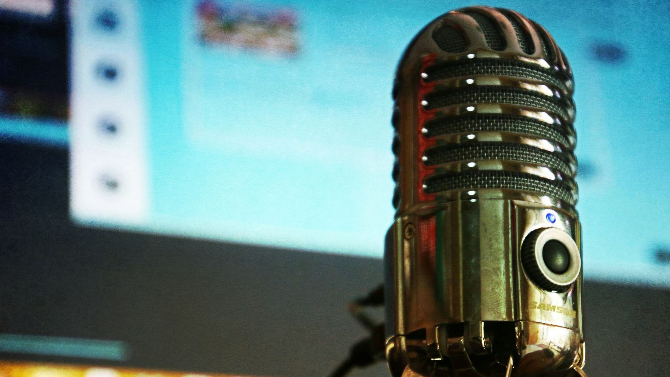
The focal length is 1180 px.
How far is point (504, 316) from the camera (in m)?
0.31
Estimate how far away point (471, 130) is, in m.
0.32
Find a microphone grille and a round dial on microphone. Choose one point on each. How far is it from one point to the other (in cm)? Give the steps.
Microphone grille: at (483, 111), depth ≈ 31.9 cm
Round dial on microphone: at (551, 259), depth ≈ 31.3 cm
Offset in the image plane ≈ 4.3 cm
Depth offset = 31.9 - 31.3 = 0.6 cm
Total distance = √(offset in the image plane² + depth offset²) = √(4.3² + 0.6²) = 4.3 cm
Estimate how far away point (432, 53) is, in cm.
33.1
